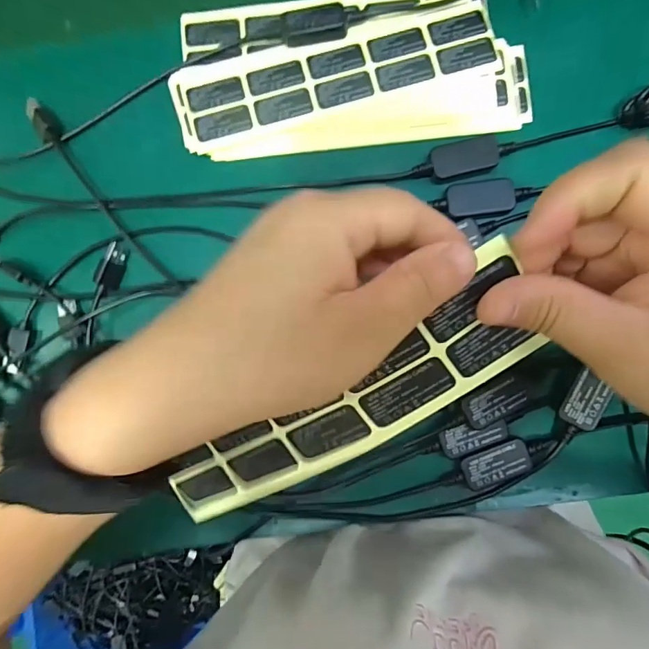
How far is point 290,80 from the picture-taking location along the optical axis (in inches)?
11.22

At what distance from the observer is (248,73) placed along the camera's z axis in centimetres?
28.8

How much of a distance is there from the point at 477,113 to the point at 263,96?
139 millimetres

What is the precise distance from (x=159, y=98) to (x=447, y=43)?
19.1 centimetres

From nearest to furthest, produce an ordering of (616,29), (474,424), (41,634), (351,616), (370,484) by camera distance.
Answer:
(351,616) → (474,424) → (370,484) → (616,29) → (41,634)

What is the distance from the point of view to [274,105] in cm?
28.4

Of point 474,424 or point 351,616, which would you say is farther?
point 474,424

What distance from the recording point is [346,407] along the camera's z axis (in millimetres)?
181

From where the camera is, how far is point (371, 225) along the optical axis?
0.448 ft

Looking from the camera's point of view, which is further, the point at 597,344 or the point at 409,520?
the point at 409,520

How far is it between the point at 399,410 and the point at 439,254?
0.069m

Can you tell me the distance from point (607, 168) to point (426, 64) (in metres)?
0.203

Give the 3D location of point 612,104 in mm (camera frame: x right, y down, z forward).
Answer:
(192, -146, 283)

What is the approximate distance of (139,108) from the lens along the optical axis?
0.292 m

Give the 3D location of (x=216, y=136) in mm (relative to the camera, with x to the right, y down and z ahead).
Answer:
(-70, -122, 287)

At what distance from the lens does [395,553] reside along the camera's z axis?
0.230 meters

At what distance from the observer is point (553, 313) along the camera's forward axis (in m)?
0.143

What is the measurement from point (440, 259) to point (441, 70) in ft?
0.660

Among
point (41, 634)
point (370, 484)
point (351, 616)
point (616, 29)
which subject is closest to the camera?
point (351, 616)

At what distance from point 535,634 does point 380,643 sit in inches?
2.45

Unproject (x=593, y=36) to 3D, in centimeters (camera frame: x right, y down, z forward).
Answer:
(20.2, -21.6, 32.0)

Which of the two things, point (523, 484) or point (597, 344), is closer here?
point (597, 344)

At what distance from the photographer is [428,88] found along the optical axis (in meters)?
0.279
